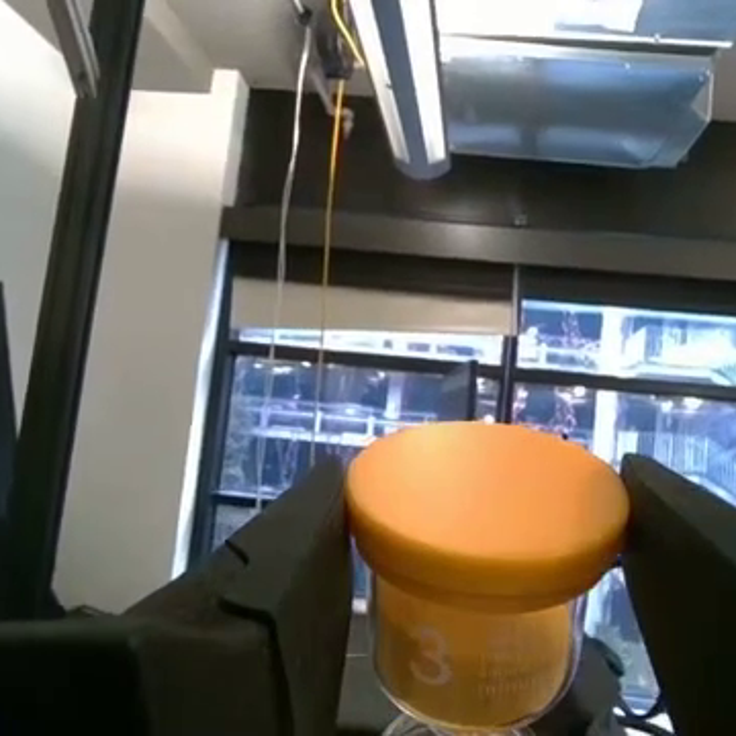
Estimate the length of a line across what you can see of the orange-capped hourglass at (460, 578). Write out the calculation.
Actual size ≈ 3.3 cm
Edge pixels: (373, 578), (602, 578)
Size in the image = 602 - 373 = 229 px
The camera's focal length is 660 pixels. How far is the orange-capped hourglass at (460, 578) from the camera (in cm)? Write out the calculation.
Distance from the camera = focal length · actual size / size in the image = 660 · 3.3 / 229 = 9.5 cm
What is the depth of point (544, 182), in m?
3.689
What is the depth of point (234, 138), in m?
3.727
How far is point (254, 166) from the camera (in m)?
3.829
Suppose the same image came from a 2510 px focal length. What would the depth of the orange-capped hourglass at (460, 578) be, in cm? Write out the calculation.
Distance from the camera = focal length · actual size / size in the image = 2510 · 3.3 / 229 = 36.2 cm
